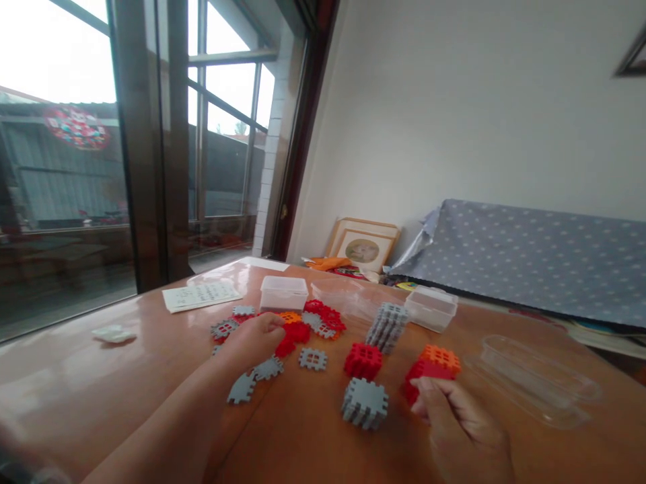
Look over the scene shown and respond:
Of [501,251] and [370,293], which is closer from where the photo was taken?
[370,293]

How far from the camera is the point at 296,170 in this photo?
1.438 meters

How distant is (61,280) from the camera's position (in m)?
1.697

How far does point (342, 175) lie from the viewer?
5.470 feet

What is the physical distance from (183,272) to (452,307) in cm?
101.7

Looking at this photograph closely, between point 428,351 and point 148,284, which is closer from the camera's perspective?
point 428,351

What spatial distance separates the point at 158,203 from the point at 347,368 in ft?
2.744

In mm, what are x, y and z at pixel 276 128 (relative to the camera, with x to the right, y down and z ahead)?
(-305, -967, 1406)

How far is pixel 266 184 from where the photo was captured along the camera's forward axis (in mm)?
1569

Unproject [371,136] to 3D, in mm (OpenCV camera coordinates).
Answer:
(331, -975, 1571)

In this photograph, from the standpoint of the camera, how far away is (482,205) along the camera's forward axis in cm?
128.1

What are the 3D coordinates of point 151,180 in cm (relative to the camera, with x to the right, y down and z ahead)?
(-51.6, -24.5, 61.9)

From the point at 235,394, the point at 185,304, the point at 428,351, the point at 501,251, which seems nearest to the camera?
the point at 235,394

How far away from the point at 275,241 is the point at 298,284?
1108 mm

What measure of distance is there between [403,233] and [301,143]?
109.8cm

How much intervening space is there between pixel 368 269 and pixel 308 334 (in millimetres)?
1146

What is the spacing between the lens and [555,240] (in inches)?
50.50

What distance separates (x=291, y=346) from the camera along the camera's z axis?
0.438 meters

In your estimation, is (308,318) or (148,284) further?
(148,284)

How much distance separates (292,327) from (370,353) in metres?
0.185

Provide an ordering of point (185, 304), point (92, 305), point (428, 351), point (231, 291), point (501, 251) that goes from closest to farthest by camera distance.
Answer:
point (428, 351) → point (185, 304) → point (231, 291) → point (501, 251) → point (92, 305)

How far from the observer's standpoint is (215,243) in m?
1.949

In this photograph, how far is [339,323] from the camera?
544mm
